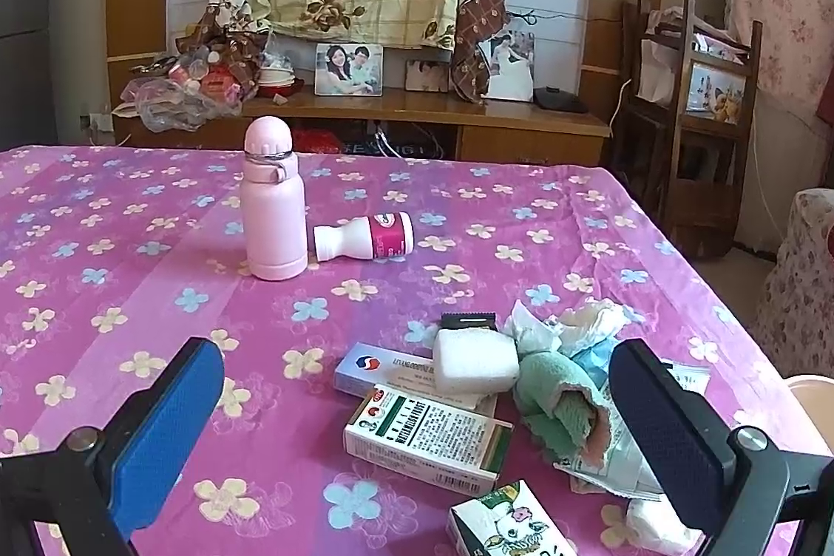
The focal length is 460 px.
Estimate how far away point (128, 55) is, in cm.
163.5
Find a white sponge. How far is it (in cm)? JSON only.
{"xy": [473, 359], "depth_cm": 30.4}
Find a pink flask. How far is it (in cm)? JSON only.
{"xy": [272, 199], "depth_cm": 43.0}
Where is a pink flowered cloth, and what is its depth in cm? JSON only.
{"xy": [42, 290], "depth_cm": 39.0}
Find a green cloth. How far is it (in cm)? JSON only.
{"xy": [563, 409], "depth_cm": 24.6}
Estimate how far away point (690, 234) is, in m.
1.399
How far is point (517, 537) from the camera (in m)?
0.190
